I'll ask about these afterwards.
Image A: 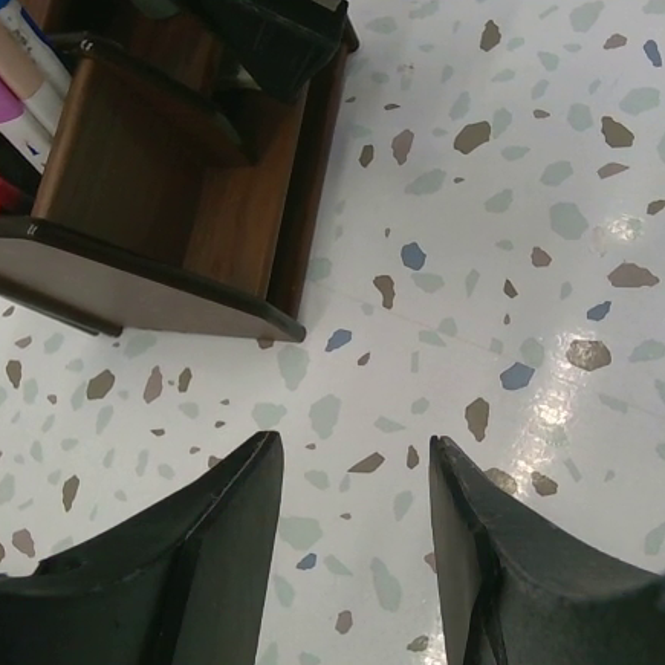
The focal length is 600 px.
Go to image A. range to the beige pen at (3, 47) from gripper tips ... 18.3cm
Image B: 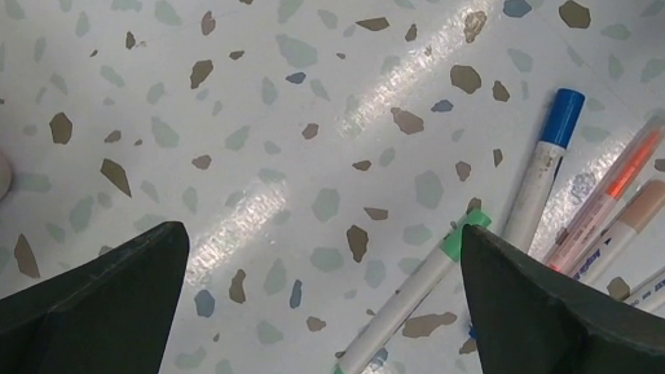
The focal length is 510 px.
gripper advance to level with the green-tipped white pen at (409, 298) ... 4.4cm
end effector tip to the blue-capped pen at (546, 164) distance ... 16.4cm
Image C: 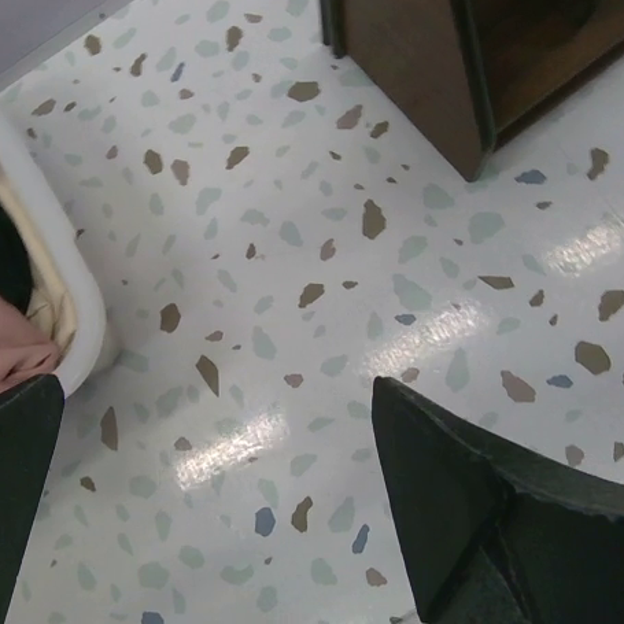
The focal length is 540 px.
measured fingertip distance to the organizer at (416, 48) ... 21.2cm
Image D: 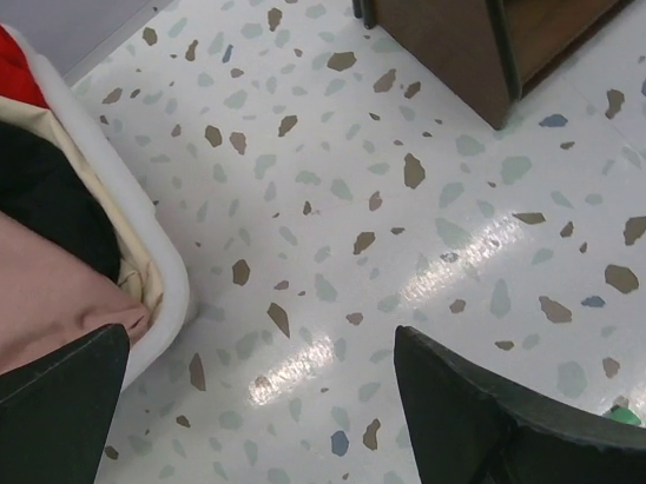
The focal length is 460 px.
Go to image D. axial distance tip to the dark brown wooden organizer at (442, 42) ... 19.9cm
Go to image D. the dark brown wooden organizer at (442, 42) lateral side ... Right
